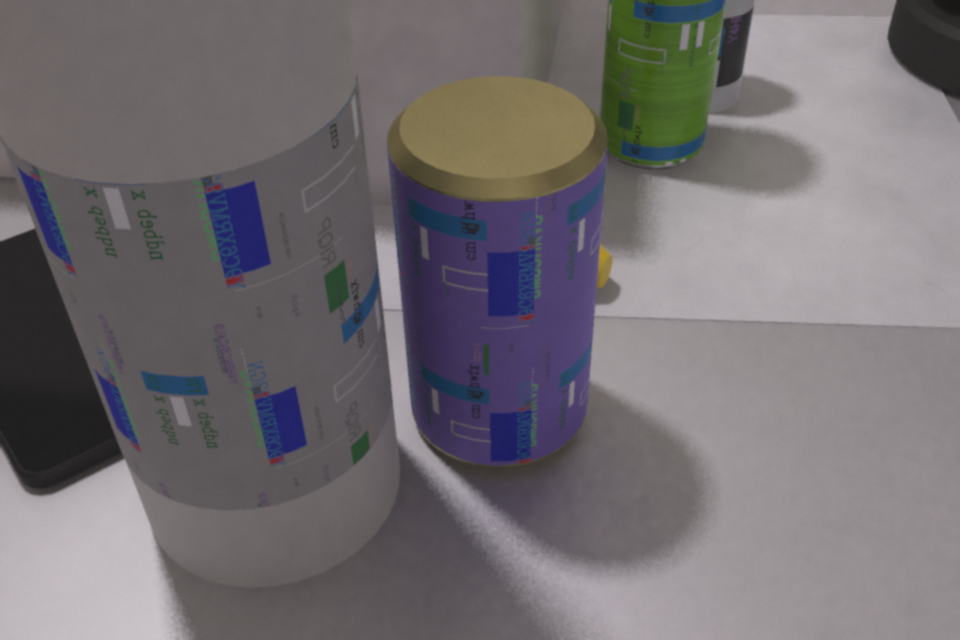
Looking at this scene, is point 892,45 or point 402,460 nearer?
point 402,460

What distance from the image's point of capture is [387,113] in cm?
44.5

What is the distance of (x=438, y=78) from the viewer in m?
0.430

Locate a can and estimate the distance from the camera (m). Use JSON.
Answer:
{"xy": [498, 263], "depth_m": 0.293}

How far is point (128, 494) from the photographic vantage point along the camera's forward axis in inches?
13.90

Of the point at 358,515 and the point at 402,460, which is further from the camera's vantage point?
the point at 402,460

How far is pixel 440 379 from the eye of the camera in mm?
334

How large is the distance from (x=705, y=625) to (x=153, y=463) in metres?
0.173

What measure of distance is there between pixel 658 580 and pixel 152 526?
165 mm

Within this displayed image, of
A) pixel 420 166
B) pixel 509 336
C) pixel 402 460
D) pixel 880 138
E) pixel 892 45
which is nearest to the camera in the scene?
pixel 420 166

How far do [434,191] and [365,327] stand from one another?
43 mm

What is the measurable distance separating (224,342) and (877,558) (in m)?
0.219

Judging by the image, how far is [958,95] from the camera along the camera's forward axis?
543 millimetres

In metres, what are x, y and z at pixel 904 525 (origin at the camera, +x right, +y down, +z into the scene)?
(0.142, 0.069, 0.337)

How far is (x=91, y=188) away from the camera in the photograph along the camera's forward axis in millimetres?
223

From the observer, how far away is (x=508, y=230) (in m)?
0.285

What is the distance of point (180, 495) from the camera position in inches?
11.68

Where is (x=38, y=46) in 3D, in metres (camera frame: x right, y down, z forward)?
(-0.088, -0.054, 0.201)
